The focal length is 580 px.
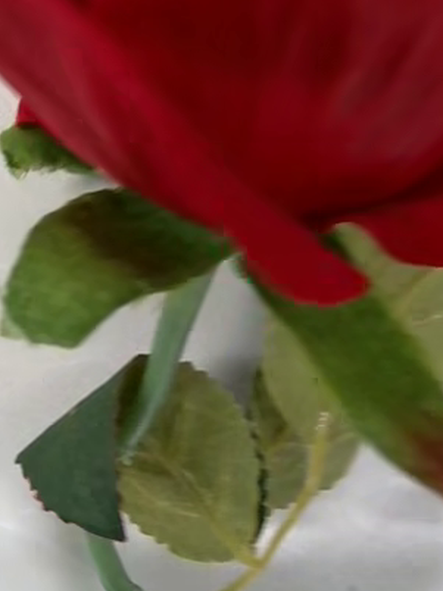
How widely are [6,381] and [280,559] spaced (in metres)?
0.066

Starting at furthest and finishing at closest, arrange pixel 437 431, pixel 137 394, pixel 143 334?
pixel 143 334 → pixel 137 394 → pixel 437 431

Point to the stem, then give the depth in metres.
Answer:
[164, 349], 0.082 metres

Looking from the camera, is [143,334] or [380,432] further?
[143,334]

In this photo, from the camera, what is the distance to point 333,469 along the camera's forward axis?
0.108 metres

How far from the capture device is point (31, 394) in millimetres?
117

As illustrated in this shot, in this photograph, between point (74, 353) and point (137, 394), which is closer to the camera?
point (137, 394)

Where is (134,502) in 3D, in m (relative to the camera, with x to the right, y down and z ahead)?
(-0.014, 0.034, 0.099)

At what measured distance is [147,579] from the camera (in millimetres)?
128

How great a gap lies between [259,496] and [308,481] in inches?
0.46

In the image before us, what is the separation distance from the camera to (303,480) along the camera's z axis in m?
0.101

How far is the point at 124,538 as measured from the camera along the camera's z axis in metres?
0.077

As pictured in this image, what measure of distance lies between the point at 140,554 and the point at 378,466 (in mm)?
53

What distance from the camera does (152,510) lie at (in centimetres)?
9.8

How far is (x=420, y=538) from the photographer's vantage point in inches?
4.59

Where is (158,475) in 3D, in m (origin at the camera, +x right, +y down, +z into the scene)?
(-0.010, 0.029, 0.096)

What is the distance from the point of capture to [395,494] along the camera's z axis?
4.50 inches
